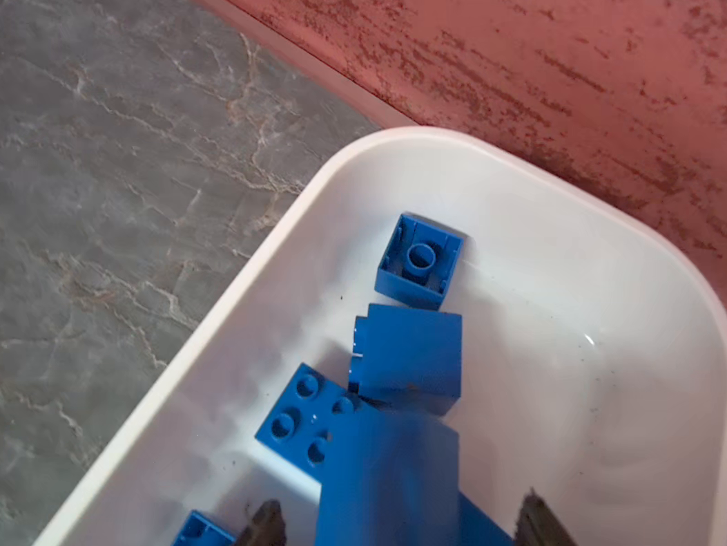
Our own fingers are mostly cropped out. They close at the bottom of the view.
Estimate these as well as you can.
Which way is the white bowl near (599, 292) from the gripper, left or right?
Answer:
Right.
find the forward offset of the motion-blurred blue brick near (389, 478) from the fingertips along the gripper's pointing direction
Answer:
Roughly 3.5 cm.
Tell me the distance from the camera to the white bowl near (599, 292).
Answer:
Roughly 20.4 cm.
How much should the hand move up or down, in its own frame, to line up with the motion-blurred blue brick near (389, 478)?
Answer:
Down: 2.8 cm.
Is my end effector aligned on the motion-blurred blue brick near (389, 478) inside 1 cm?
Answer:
No.
